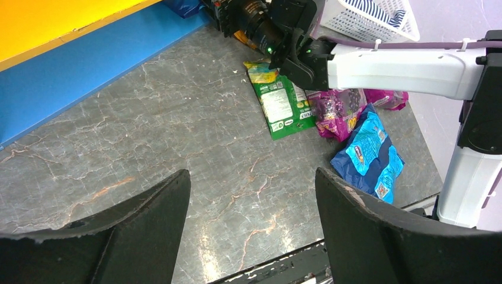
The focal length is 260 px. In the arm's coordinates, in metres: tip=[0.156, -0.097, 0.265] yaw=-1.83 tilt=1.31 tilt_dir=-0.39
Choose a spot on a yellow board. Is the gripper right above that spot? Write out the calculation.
Yellow board: pixel (41, 23)
Where the gripper would land: (169, 219)
Error right in the image ~ -0.159 m
Error up in the image ~ 0.152 m
Image right, in the arm's axes = (cos(yaw), sin(yaw)) = (cos(-1.83), sin(-1.83)) = (-0.256, -0.967)
Image up, in the arm's axes = (-sin(yaw), cos(yaw)) = (0.967, -0.256)
Move = error right * image right + error up * image up = -0.159 * (-0.256, -0.967) + 0.152 * (0.967, -0.256) = (0.188, 0.115) m
Goal = tip + move = (0.156, -0.097) + (0.188, 0.115) = (0.344, 0.018) m
Distance to move = sqrt(0.188**2 + 0.115**2) = 0.220 m
Lined up (within 0.02 m)? 0.220 >= 0.02, so no
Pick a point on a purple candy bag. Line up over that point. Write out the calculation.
Purple candy bag: pixel (337, 106)
Where the gripper would land: (169, 219)
Error right in the image ~ 0.290 m
Error up in the image ~ 0.227 m
Image right, in the arm's axes = (cos(yaw), sin(yaw)) = (cos(-1.83), sin(-1.83)) = (-0.256, -0.967)
Image up, in the arm's axes = (-sin(yaw), cos(yaw)) = (0.967, -0.256)
Move = error right * image right + error up * image up = 0.290 * (-0.256, -0.967) + 0.227 * (0.967, -0.256) = (0.145, -0.339) m
Goal = tip + move = (0.156, -0.097) + (0.145, -0.339) = (0.301, -0.436) m
Distance to move = sqrt(0.145**2 + (-0.339)**2) = 0.369 m
Already lined up (within 0.02 m)? 0.369 >= 0.02, so no
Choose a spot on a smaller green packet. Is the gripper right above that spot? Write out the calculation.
Smaller green packet: pixel (281, 97)
Where the gripper would land: (169, 219)
Error right in the image ~ 0.183 m
Error up in the image ~ 0.240 m
Image right, in the arm's axes = (cos(yaw), sin(yaw)) = (cos(-1.83), sin(-1.83)) = (-0.256, -0.967)
Image up, in the arm's axes = (-sin(yaw), cos(yaw)) = (0.967, -0.256)
Move = error right * image right + error up * image up = 0.183 * (-0.256, -0.967) + 0.240 * (0.967, -0.256) = (0.185, -0.238) m
Goal = tip + move = (0.156, -0.097) + (0.185, -0.238) = (0.341, -0.335) m
Distance to move = sqrt(0.185**2 + (-0.238)**2) = 0.301 m
Lined up (within 0.02 m)? 0.301 >= 0.02, so no
